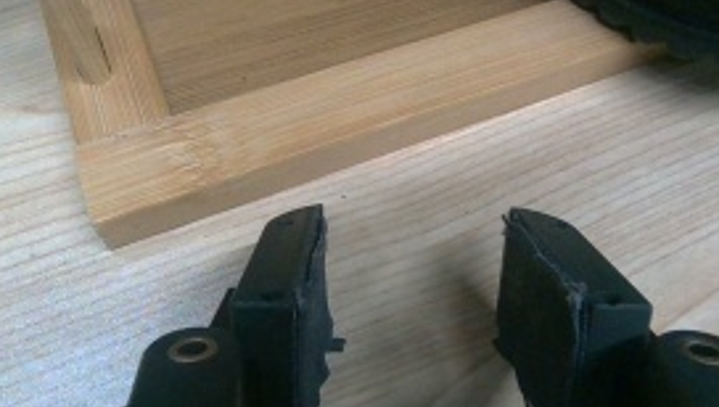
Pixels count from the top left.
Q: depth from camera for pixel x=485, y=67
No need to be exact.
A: 0.13 m.
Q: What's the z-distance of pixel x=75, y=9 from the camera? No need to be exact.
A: 0.11 m.
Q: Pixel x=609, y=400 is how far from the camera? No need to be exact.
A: 0.07 m.
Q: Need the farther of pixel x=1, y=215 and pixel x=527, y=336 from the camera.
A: Pixel x=1, y=215.
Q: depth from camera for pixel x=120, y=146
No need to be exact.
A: 0.12 m.
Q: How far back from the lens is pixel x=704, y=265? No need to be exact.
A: 0.12 m.
